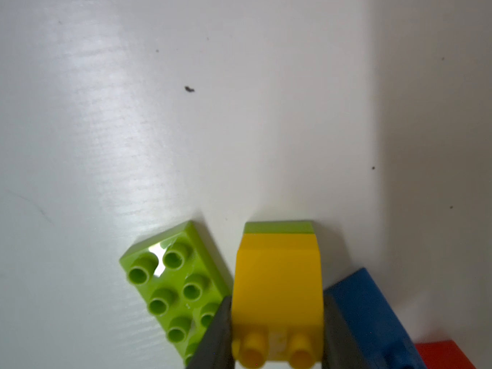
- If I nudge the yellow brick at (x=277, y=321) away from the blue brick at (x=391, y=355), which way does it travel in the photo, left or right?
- Left.
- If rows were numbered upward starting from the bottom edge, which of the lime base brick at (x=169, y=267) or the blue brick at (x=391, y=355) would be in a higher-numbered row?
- The lime base brick.
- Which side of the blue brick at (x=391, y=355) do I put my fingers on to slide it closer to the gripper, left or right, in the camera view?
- Right.
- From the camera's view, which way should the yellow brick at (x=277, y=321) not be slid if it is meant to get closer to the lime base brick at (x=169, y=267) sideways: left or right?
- Right.
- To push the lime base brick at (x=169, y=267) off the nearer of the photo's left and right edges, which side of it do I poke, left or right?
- Right.
